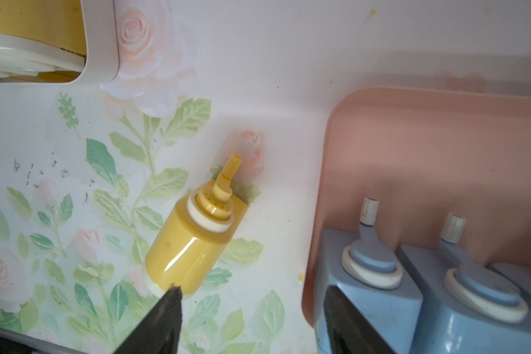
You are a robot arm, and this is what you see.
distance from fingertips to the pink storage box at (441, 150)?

18.2 centimeters.

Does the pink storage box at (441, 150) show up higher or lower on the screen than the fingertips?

Higher.

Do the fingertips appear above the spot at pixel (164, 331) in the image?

Yes.

